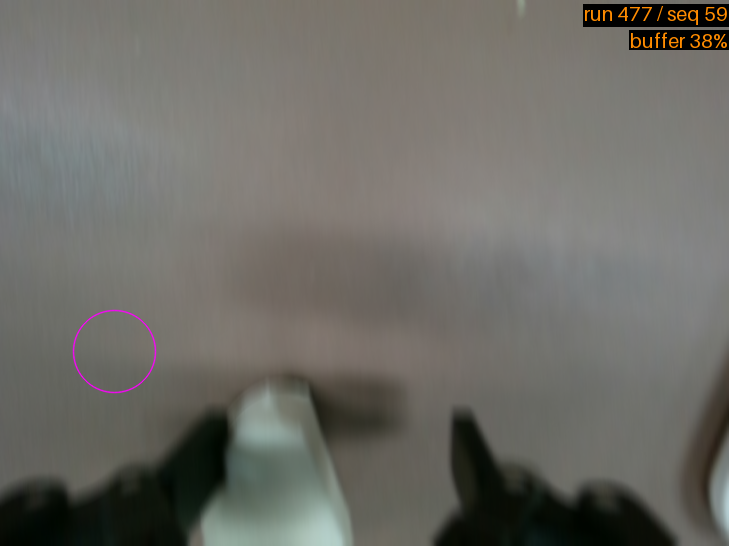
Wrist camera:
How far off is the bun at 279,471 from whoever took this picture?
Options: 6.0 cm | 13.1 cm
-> 13.1 cm
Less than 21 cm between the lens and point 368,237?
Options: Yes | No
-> Yes
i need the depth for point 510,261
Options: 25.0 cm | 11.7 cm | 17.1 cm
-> 17.1 cm
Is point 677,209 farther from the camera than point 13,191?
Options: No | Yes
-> Yes
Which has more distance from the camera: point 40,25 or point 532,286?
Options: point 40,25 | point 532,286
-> point 532,286
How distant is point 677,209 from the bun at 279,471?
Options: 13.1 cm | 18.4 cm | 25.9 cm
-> 18.4 cm
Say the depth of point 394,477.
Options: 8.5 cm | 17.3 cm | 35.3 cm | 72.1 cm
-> 17.3 cm
